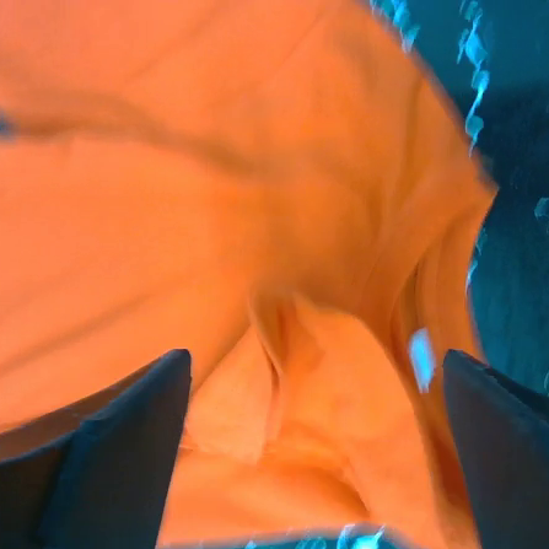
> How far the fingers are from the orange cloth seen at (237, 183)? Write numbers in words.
Sixteen centimetres.
